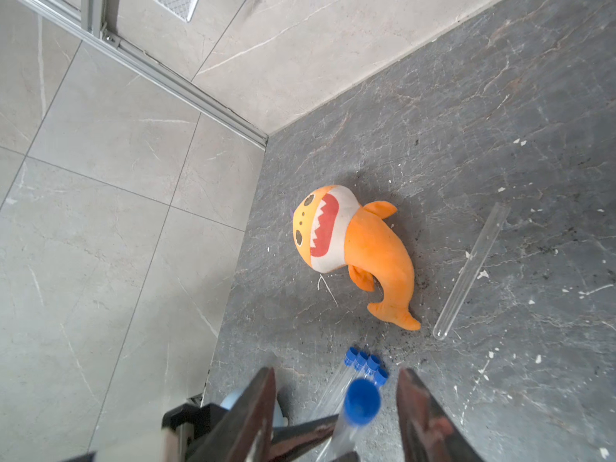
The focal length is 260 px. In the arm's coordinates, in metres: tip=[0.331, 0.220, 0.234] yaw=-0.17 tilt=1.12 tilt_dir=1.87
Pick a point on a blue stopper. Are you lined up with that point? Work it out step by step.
Blue stopper: pixel (363, 395)
Where the gripper would land if lowered vertically: (503, 375)
Error right in the picture: about -0.009 m
Error up in the picture: about -0.007 m
Picture right, in the arm's axes = (cos(yaw), sin(yaw)) = (cos(-0.17), sin(-0.17)) = (0.986, -0.169)
Picture up, in the arm's axes = (-sin(yaw), cos(yaw)) = (0.169, 0.986)
Move = error right * picture right + error up * picture up = -0.009 * (0.986, -0.169) + (-0.007) * (0.169, 0.986) = (-0.010, -0.005) m
Goal = tip + move = (0.331, 0.220) + (-0.010, -0.005) = (0.321, 0.215) m
Distance to move = sqrt((-0.010)^2 + (-0.005)^2) = 0.011 m
Lined up (within 0.02 m)? 0.011 < 0.02, so yes
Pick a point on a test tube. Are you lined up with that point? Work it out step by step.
Test tube: pixel (494, 223)
Where the gripper would land if lowered vertically: (503, 375)
Error right in the picture: about 0.028 m (measured parallel to the ground, though from here the point appears left of the landing spot)
Error up in the picture: about 0.135 m
Picture right, in the arm's axes = (cos(yaw), sin(yaw)) = (cos(-0.17), sin(-0.17)) = (0.986, -0.169)
Picture up, in the arm's axes = (-sin(yaw), cos(yaw)) = (0.169, 0.986)
Move = error right * picture right + error up * picture up = 0.028 * (0.986, -0.169) + 0.135 * (0.169, 0.986) = (0.050, 0.128) m
Goal = tip + move = (0.331, 0.220) + (0.050, 0.128) = (0.381, 0.348) m
Distance to move = sqrt(0.050^2 + 0.128^2) = 0.137 m
Lined up (within 0.02 m)? 0.137 >= 0.02, so no
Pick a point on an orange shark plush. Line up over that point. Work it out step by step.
Orange shark plush: pixel (342, 235)
Where the gripper would land if lowered vertically: (503, 375)
Error right in the picture: about -0.127 m
Error up in the picture: about 0.148 m
Picture right, in the arm's axes = (cos(yaw), sin(yaw)) = (cos(-0.17), sin(-0.17)) = (0.986, -0.169)
Picture up, in the arm's axes = (-sin(yaw), cos(yaw)) = (0.169, 0.986)
Move = error right * picture right + error up * picture up = -0.127 * (0.986, -0.169) + 0.148 * (0.169, 0.986) = (-0.100, 0.167) m
Goal = tip + move = (0.331, 0.220) + (-0.100, 0.167) = (0.231, 0.387) m
Distance to move = sqrt((-0.100)^2 + 0.167^2) = 0.195 m
Lined up to begin with (within 0.02 m)? 0.195 >= 0.02, so no
